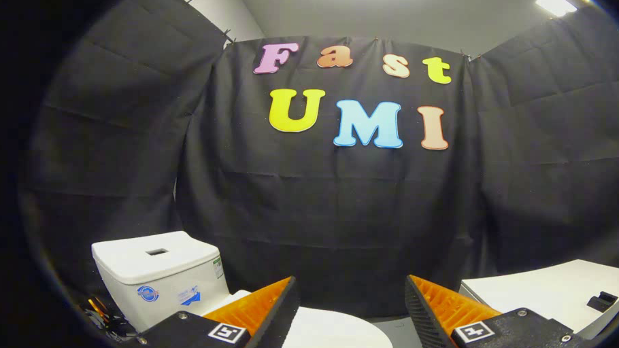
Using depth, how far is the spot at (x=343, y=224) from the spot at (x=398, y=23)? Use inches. 79.3
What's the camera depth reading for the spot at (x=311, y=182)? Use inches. 44.7
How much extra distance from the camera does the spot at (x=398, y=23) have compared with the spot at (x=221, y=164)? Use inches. 10.9
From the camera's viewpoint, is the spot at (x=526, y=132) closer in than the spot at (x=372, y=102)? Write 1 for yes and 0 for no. 1
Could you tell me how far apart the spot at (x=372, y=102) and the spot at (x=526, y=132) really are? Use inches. 34.5
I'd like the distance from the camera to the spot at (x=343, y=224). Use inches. 43.0
